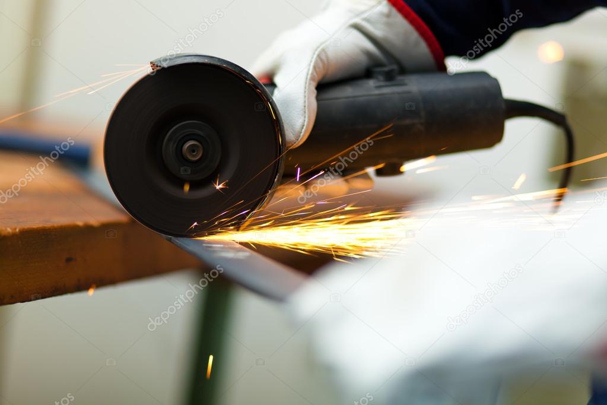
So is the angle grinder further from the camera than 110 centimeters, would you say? no
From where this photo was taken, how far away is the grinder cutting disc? 46 centimeters
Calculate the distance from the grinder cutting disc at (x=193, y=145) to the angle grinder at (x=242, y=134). 3 centimeters
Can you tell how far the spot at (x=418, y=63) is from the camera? 58 centimeters
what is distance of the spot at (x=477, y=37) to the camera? 58 centimeters
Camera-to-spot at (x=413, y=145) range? 52 centimeters
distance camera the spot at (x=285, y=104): 48 centimeters
